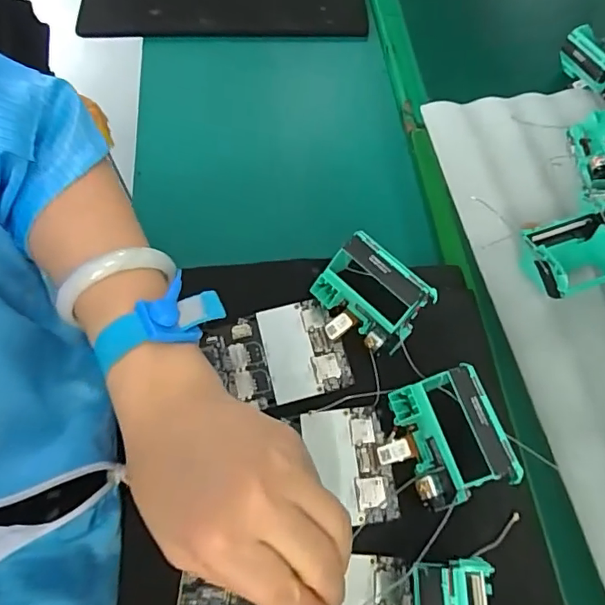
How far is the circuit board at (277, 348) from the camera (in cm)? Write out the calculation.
Endpoints: (218, 376), (341, 341)
Physical size ~ 8.6 cm
Size in the image = sqrt((341 - 218)**2 + (376 - 341)**2) = 128 px
Focal length ~ 510 px
Distance from the camera = focal length * physical size / size in the image = 510 * 8.6 / 128 = 34.3 cm
